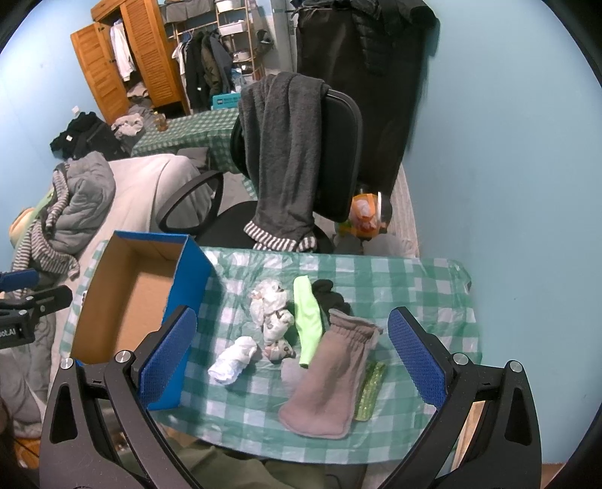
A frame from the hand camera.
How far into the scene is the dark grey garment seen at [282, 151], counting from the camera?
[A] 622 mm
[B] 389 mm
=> A
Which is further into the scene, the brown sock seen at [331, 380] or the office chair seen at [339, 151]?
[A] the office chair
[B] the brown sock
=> A
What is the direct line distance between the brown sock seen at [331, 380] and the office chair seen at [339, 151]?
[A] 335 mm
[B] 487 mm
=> B
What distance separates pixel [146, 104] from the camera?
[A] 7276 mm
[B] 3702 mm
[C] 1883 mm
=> C
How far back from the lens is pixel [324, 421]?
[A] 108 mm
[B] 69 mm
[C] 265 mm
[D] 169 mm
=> C
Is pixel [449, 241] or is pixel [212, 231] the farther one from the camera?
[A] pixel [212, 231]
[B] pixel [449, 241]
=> A
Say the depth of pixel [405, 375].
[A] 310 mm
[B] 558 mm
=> A
